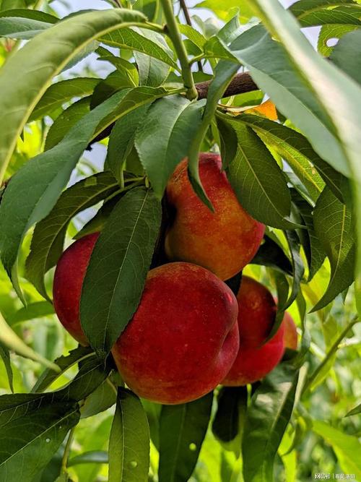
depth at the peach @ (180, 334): 0.53 m
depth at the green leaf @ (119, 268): 0.51 m
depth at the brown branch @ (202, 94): 0.52 m
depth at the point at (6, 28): 0.51 m
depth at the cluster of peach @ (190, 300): 0.54 m
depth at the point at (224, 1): 0.75 m
